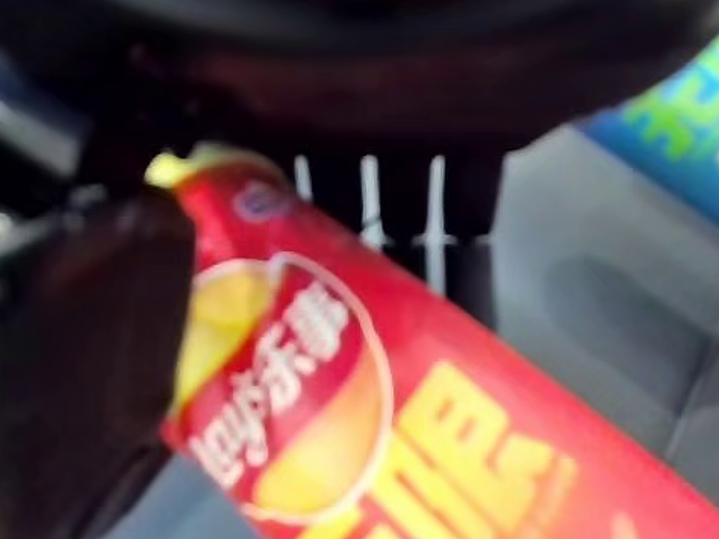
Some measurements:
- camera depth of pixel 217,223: 3.5 inches.
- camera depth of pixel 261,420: 3.4 inches.
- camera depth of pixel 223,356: 3.5 inches.
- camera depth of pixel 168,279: 2.9 inches.
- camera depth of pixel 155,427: 3.3 inches.
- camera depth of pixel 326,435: 3.2 inches.
